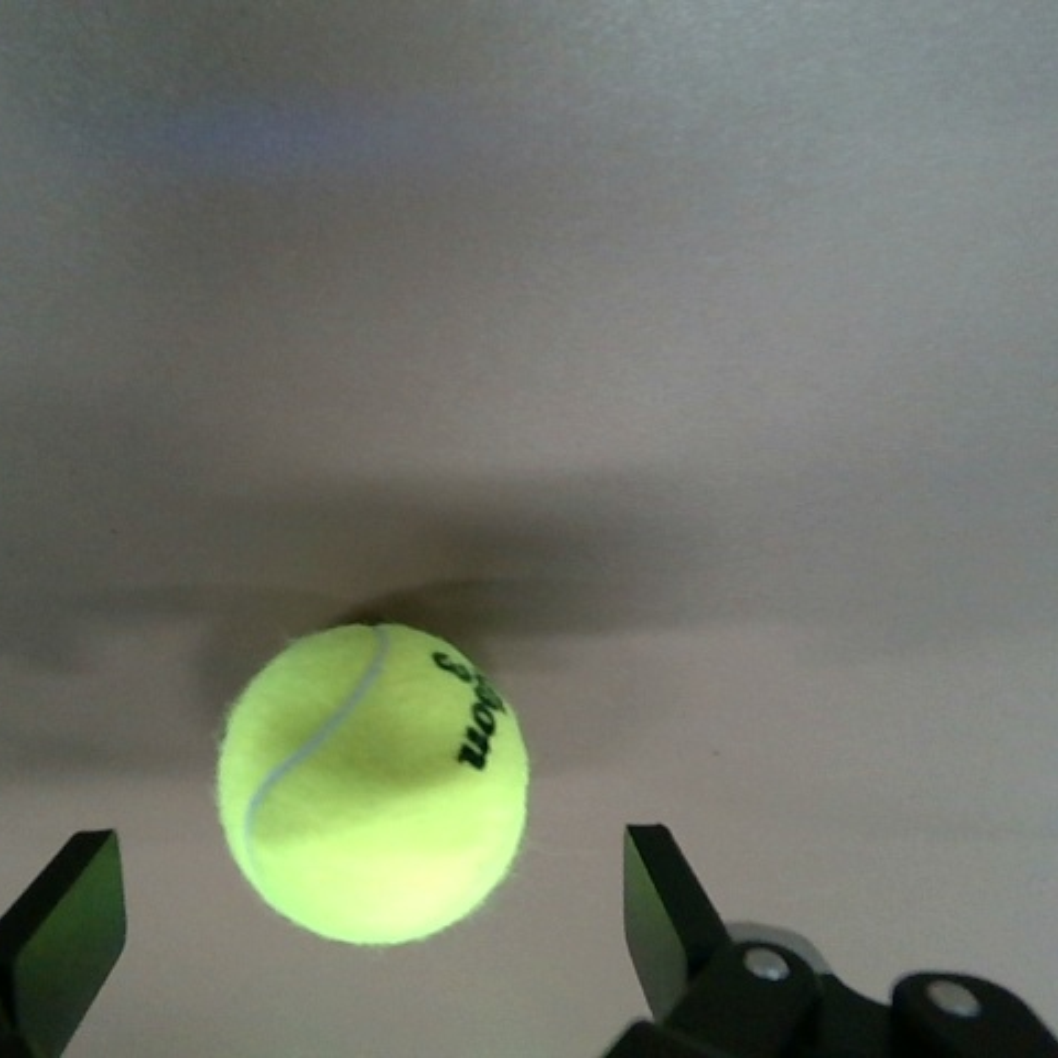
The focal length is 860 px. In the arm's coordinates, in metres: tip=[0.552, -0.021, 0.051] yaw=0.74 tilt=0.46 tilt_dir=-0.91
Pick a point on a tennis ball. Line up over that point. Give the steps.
Tennis ball: at (373, 761)
Where the gripper would land: (374, 842)
Gap right in the image ≈ 0.000 m
Gap up in the image ≈ 0.013 m
Image right, in the arm's axes = (cos(yaw), sin(yaw)) = (cos(0.74), sin(0.74)) = (0.738, 0.674)
Image up, in the arm's axes = (-sin(yaw), cos(yaw)) = (-0.674, 0.738)
Move = gap right * image right + gap up * image up = 0.000 * (0.738, 0.674) + 0.013 * (-0.674, 0.738) = (-0.009, 0.010) m
Goal = tip + move = (0.552, -0.021) + (-0.009, 0.010) = (0.543, -0.011) m
Distance to move = sqrt((-0.009)^2 + 0.010^2) = 0.013 m
Lined up before the move (within 0.02 m)? 0.013 < 0.02, so yes
